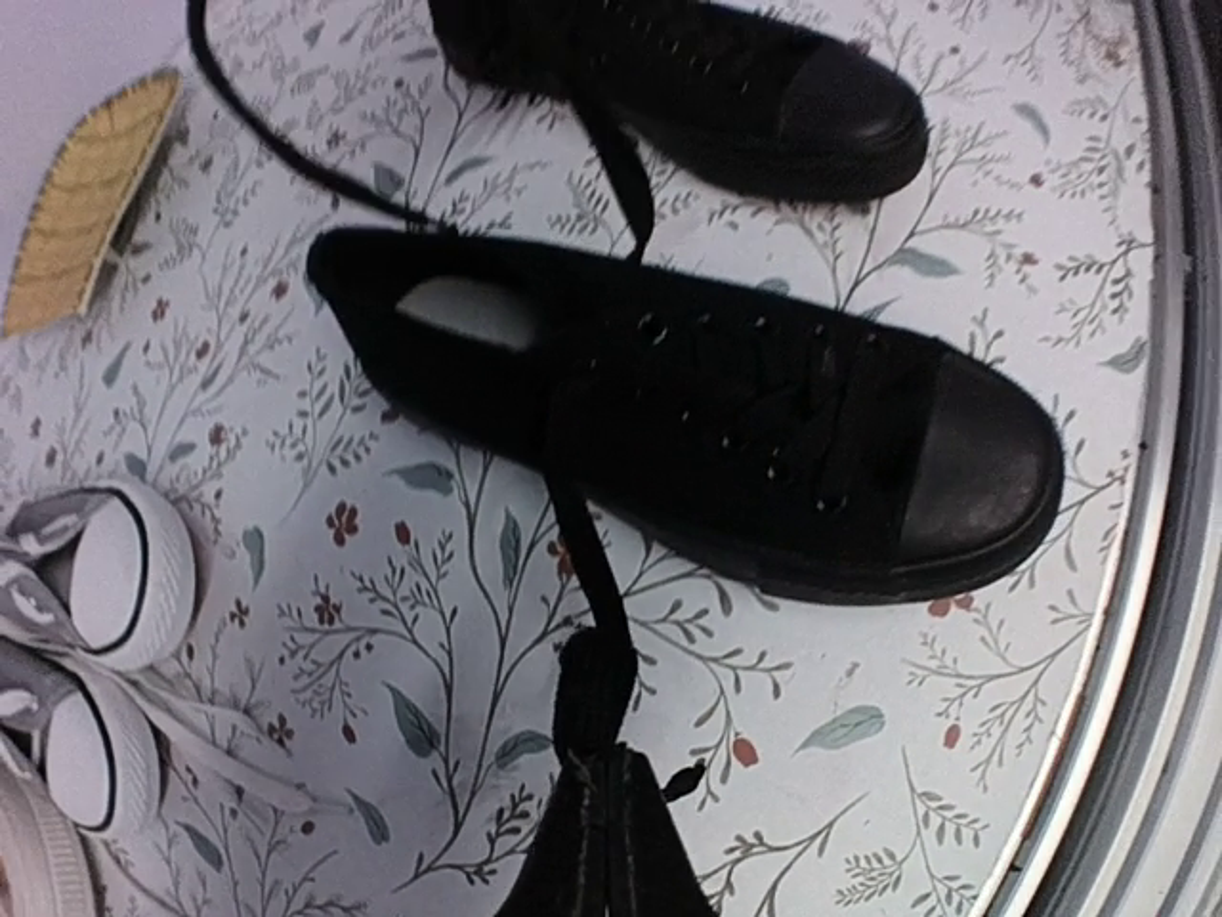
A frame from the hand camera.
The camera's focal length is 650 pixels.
To reach the dark shoe at <821, 453>, the woven straw fan at <104, 161> would have to move horizontally in the image, toward the right.
Pushing the woven straw fan at <104, 161> to the dark shoe at <821, 453> moves it, in depth from the camera, closer
The way the woven straw fan at <104, 161> must go, vertically in the frame, to land at the dark shoe at <821, 453> is down.
